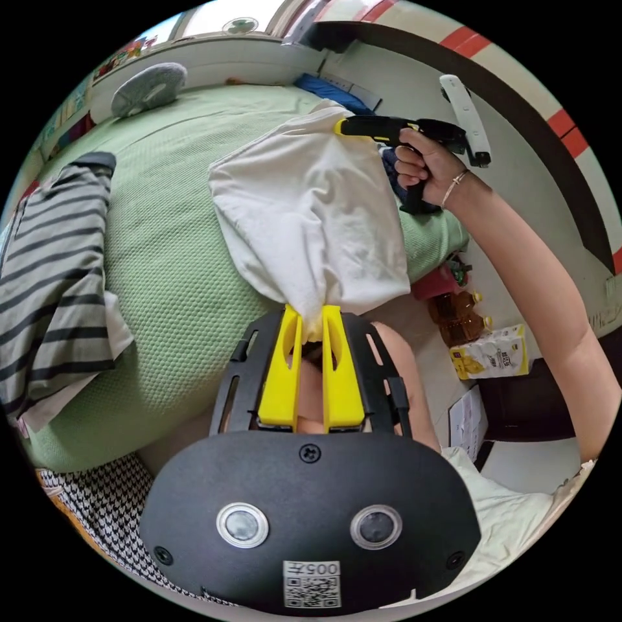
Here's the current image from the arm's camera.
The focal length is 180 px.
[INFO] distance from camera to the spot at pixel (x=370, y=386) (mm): 73
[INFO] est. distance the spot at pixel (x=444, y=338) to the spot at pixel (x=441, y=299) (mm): 320
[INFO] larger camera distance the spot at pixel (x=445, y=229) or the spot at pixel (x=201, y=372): spot at pixel (x=445, y=229)
